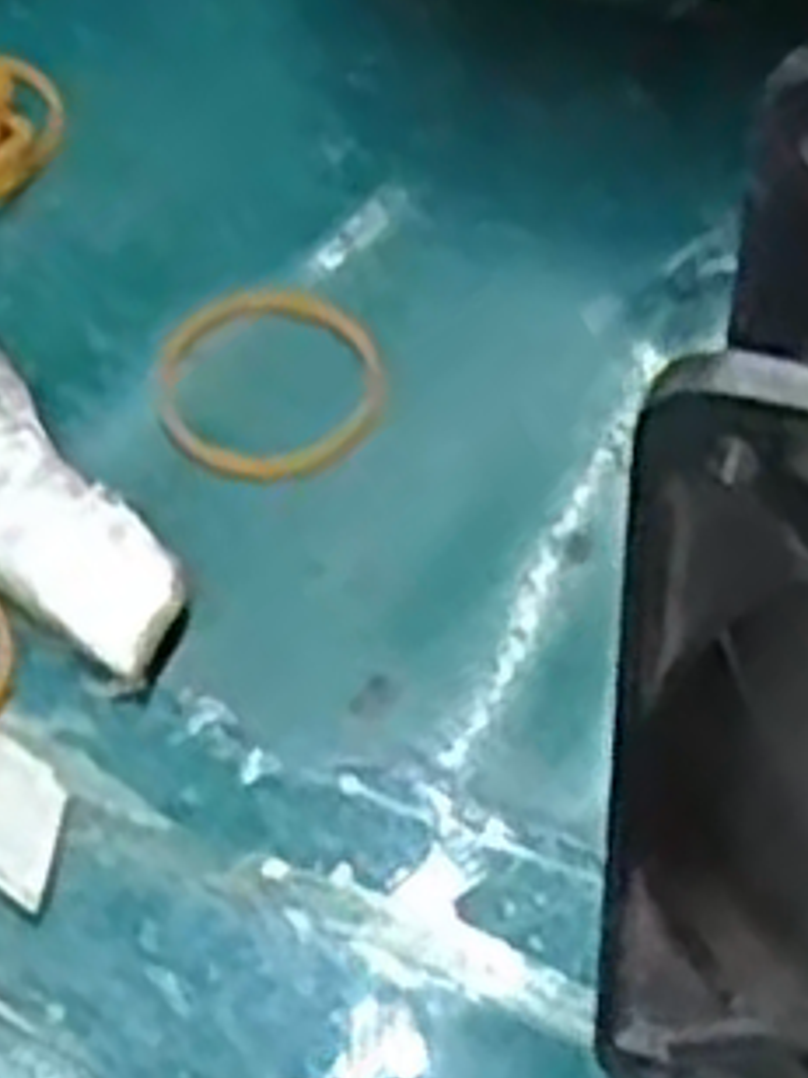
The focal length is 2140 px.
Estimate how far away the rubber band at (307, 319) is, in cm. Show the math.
Edge pixels: (154, 386), (387, 386)
Real size ≈ 3.3 cm
Size in the image = 387 − 154 = 233 px
Distance = focal length × real size / size in the image = 2140 × 3.3 / 233 = 30.3 cm
